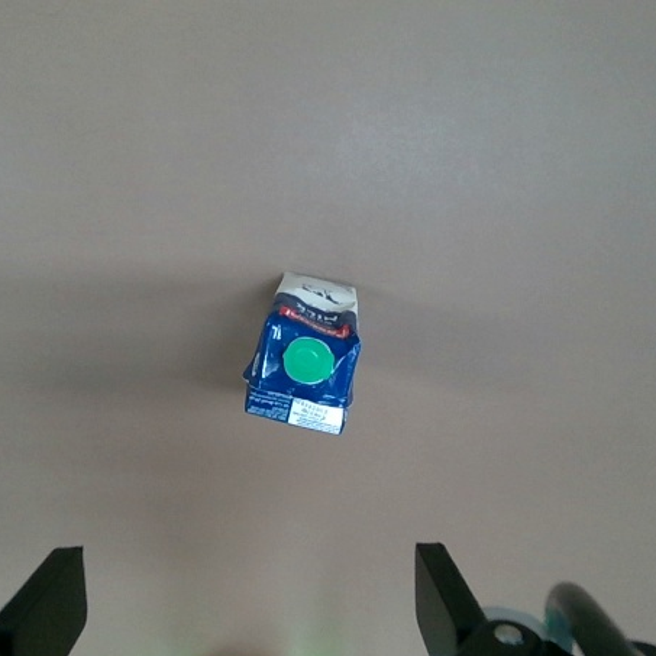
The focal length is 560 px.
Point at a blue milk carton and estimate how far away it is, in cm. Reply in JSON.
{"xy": [299, 375], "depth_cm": 38.9}
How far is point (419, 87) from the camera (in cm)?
52.7
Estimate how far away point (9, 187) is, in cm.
56.5
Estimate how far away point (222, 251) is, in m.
0.574
